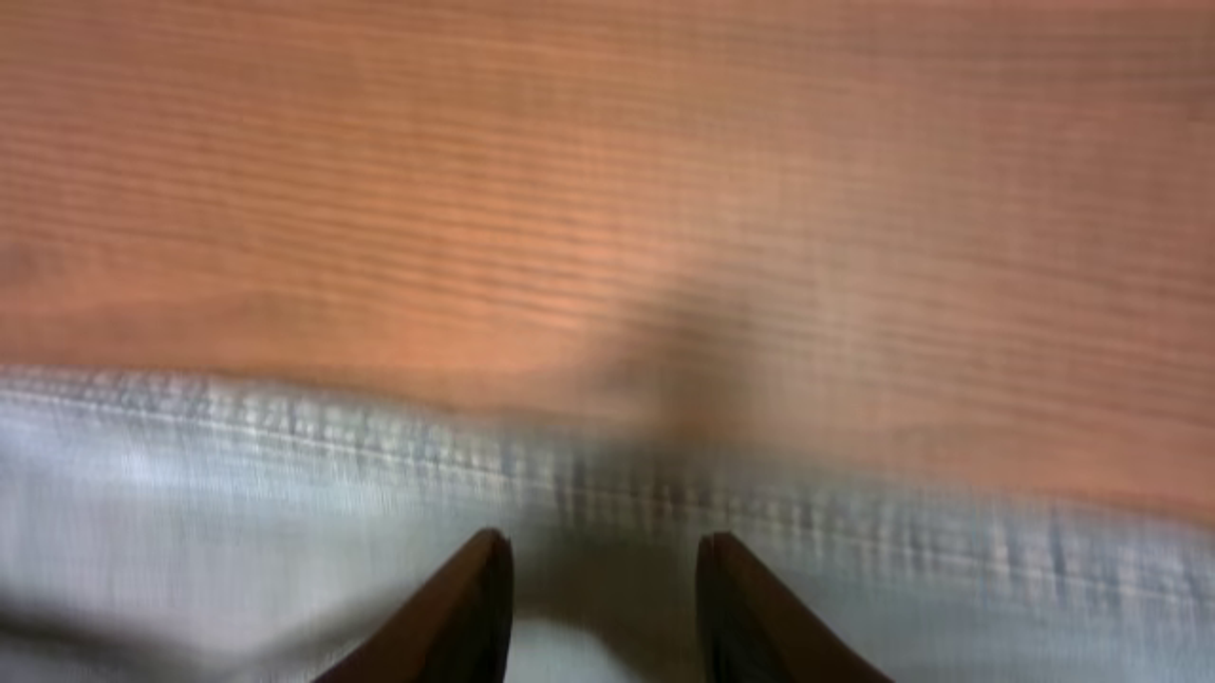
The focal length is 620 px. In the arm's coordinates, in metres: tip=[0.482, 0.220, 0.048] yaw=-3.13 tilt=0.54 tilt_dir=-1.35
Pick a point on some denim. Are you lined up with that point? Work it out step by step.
Denim: at (234, 513)
Spot straight below the gripper: (629, 507)
Offset right in the image: about -0.105 m
Offset up in the image: about -0.006 m
Image right, in the arm's axes = (cos(yaw), sin(yaw)) = (cos(-3.13), sin(-3.13)) = (-1.000, -0.012)
Image up, in the arm's axes = (-sin(yaw), cos(yaw)) = (0.012, -1.000)
Move = offset right * image right + offset up * image up = -0.105 * (-1.000, -0.012) + (-0.006) * (0.012, -1.000) = (0.105, 0.007) m
New position = tip + move = (0.482, 0.220) + (0.105, 0.007) = (0.587, 0.227) m
Length of the move = sqrt(0.105^2 + 0.007^2) = 0.105 m
Lined up (within 0.02 m)? 0.105 >= 0.02, so no
